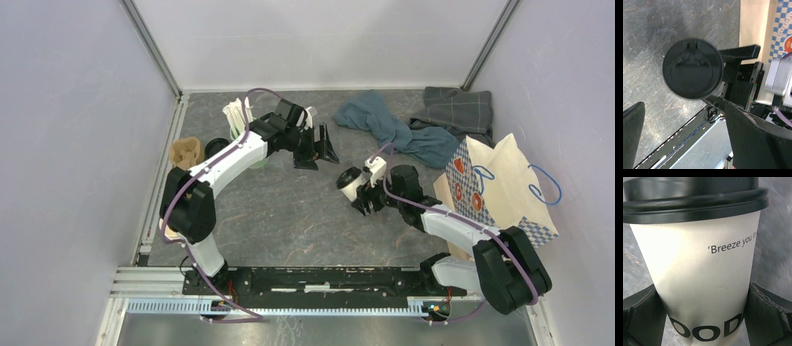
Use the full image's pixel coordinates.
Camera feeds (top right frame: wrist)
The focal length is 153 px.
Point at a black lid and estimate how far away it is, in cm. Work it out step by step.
Position in the image: (692, 68)
Endpoints: (672, 91), (713, 46)
Size in the image = sqrt((713 - 672)^2 + (91 - 46)^2) = 61 px
Real size ≈ 8.3 cm
Distance = focal length * real size / size in the image = 153 * 8.3 / 61 = 20.8 cm
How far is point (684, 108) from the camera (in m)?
0.414
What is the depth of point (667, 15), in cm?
27.6
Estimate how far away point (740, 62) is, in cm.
26.0
